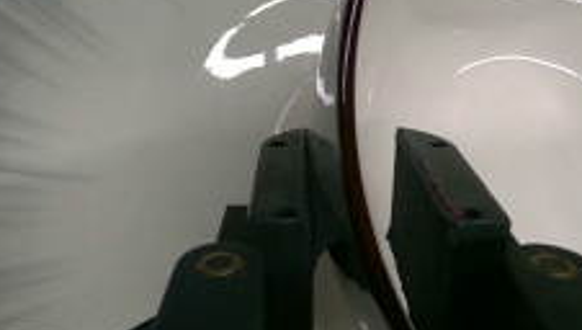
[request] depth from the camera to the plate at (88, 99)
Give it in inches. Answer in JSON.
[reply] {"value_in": 5.0}
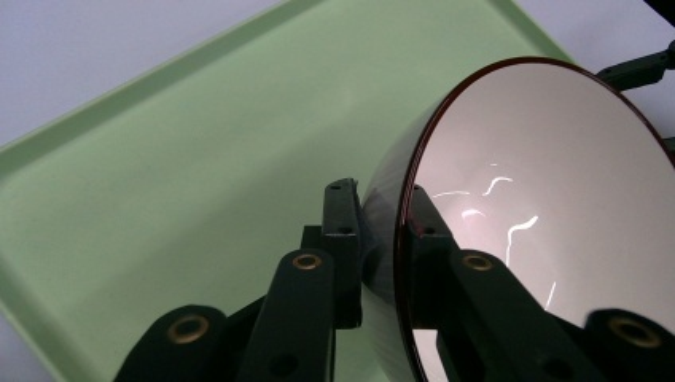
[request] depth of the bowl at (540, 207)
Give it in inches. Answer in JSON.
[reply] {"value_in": 6.6}
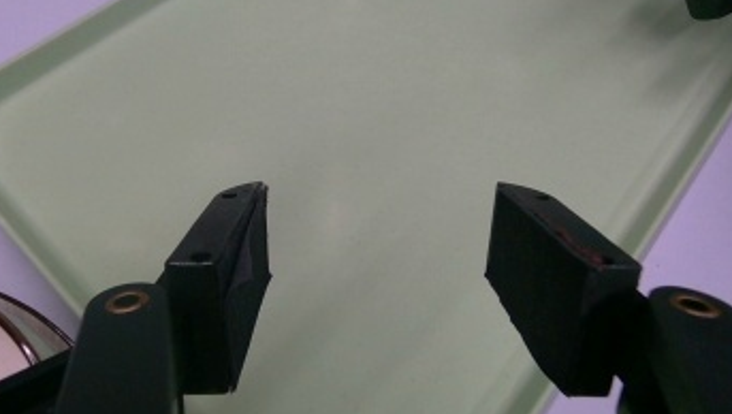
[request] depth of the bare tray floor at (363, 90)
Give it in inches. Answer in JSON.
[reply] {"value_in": 9.2}
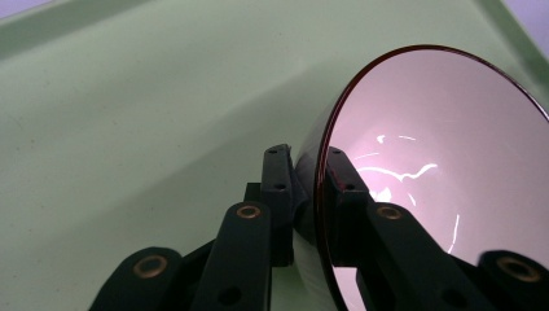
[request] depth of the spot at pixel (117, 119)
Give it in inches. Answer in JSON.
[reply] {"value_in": 4.8}
